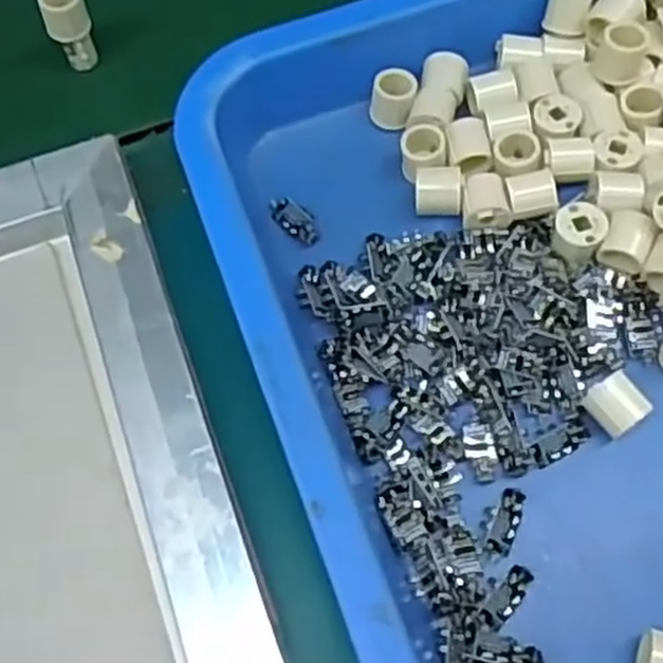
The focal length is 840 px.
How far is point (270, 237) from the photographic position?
1.169 ft

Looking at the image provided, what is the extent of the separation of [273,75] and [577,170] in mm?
135

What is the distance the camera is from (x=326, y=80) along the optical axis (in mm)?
373

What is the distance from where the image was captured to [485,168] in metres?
0.36

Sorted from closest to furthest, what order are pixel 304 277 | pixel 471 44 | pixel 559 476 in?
pixel 559 476 < pixel 304 277 < pixel 471 44

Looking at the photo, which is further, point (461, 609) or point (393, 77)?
point (393, 77)

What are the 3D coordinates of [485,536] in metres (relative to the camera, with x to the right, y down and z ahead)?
(0.055, 0.073, 0.303)

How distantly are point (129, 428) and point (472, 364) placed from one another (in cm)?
13.0

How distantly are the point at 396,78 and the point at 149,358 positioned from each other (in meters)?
0.17

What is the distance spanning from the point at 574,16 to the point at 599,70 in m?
0.03

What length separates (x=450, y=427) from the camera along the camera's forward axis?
1.046 feet

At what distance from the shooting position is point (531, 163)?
35.3 centimetres

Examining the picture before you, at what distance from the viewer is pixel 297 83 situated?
36.9cm

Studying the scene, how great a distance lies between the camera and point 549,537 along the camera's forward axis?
1.003 ft

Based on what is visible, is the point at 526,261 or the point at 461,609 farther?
the point at 526,261

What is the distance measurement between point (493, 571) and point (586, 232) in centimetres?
13.5

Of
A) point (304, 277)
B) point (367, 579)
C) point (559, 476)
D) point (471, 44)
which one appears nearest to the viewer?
point (367, 579)

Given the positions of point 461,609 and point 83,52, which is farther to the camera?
point 83,52

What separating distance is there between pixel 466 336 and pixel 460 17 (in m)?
0.15

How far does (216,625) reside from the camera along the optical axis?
0.28m

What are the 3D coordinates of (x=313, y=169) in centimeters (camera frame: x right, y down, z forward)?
(-0.8, -7.2, 37.2)

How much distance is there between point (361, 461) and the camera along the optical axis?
0.31 meters

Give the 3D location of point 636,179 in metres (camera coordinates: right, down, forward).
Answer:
(0.123, -0.061, 0.341)
